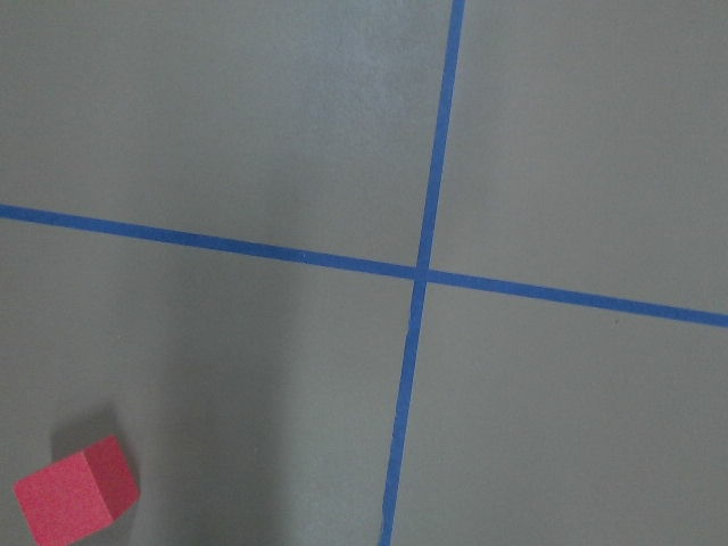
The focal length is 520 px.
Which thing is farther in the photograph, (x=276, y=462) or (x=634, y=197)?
(x=634, y=197)

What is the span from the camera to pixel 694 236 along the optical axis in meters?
0.445

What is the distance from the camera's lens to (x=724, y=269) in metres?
0.445

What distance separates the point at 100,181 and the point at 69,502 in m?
0.233

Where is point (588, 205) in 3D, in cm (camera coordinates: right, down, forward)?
(18.8, -5.5, 44.0)

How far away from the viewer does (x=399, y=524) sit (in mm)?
406

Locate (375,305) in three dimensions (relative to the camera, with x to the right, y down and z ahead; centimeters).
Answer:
(0.9, 2.7, 41.9)

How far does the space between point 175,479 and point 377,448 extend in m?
0.154

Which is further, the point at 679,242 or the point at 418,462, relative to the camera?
the point at 679,242

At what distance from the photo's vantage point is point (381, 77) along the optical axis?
0.436 metres

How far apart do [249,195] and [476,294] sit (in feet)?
0.653

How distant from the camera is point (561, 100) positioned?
0.446m

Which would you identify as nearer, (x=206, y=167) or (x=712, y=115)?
(x=206, y=167)

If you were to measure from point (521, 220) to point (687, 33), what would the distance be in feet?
0.748

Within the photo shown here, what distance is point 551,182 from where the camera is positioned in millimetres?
439

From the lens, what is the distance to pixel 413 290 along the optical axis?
1.386ft

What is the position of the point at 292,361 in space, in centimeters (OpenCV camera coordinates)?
(-5.6, 7.0, 41.1)

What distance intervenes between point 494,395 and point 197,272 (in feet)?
0.836

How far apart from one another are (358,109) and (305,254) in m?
0.128

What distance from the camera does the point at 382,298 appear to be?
42.0 centimetres

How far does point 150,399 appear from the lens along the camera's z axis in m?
0.400
